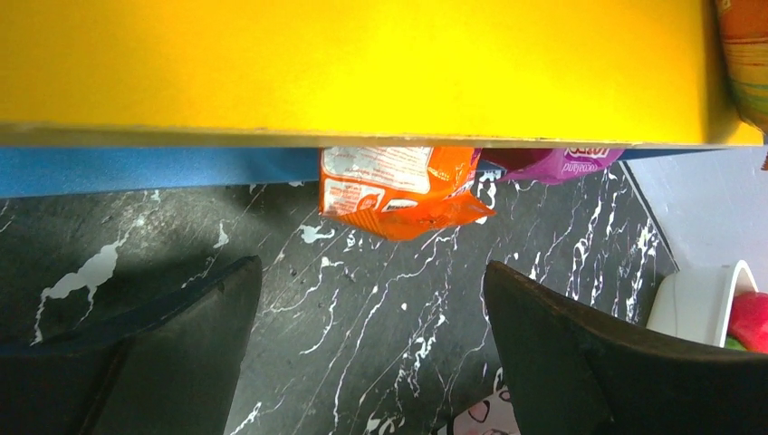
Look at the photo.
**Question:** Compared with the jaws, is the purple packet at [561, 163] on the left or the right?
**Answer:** Right

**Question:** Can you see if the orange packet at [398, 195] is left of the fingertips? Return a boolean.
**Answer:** False

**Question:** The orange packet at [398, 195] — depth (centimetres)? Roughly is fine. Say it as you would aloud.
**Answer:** Seventeen centimetres

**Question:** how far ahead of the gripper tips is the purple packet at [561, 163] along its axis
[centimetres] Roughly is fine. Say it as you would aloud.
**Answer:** Ten centimetres

